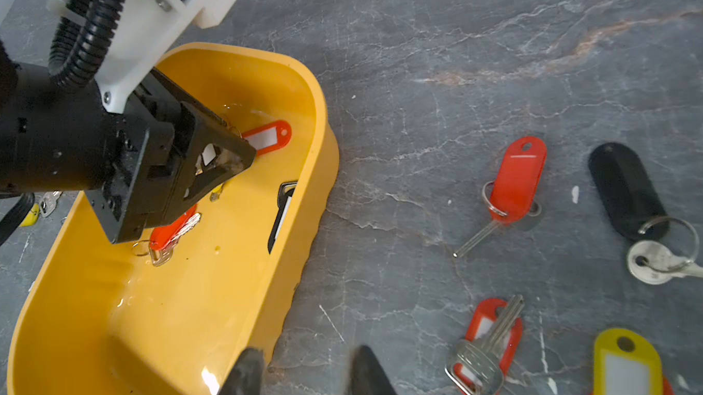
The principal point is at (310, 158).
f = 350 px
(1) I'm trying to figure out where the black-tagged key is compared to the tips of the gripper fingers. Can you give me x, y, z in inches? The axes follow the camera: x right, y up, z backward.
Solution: (6.3, 1.5, -3.2)
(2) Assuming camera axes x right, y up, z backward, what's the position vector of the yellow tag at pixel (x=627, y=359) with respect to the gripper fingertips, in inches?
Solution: (5.6, -1.3, -2.3)
